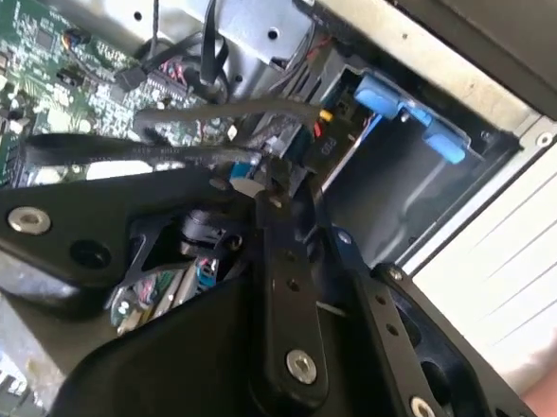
> What depth does the camera see the surface at 488,49 at?
Somewhere near 11.3 cm.
> Estimate depth: the surface at 538,103.
The camera is 12.1 cm from the surface at 538,103.
> I need the actual distance from the surface at 404,33 to the surface at 387,250, not the on-screen one.
Best guess: 10.4 cm.
> How far away does the surface at 55,374 sit from the point where this was shot?
It's about 5.9 cm away.
> Using depth, how far is the surface at 55,374 from the surface at 488,49?
Roughly 13.6 cm in a straight line.
> Who is nearer to the camera, the surface at 387,250 or the surface at 431,70?
The surface at 431,70, I think.
> What depth does the camera see the surface at 5,186 at?
30.6 cm or so.
